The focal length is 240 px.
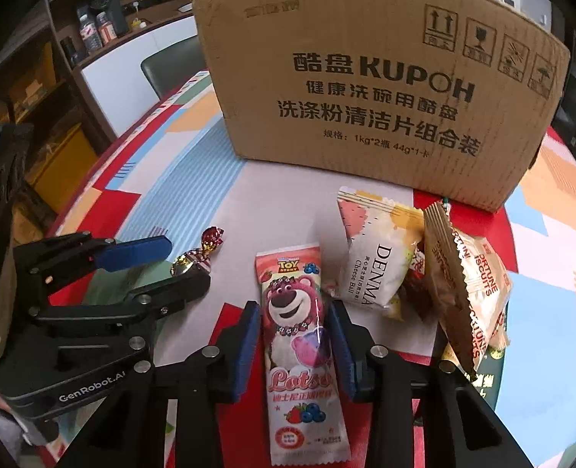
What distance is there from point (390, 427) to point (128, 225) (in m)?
0.242

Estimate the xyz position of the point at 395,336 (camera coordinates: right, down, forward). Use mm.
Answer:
(58, 55, 109)

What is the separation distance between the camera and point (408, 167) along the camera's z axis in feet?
0.465

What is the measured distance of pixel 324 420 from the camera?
83 millimetres

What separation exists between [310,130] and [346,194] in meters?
0.067

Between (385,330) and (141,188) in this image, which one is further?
(141,188)

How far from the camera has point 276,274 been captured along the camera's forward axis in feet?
0.427

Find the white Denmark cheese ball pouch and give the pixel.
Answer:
(374, 263)

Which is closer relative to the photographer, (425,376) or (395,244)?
(425,376)

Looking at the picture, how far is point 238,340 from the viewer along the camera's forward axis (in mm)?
84

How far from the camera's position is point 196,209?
183mm

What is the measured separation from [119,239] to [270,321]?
171 mm

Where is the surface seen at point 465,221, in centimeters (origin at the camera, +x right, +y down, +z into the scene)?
(13.1, -1.1, 13.9)

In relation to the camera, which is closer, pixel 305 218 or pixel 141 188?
pixel 305 218

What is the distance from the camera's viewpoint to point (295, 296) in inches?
4.70

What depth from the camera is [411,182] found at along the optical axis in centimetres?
15.1

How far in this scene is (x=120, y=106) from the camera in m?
0.666

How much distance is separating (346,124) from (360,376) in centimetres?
13.6
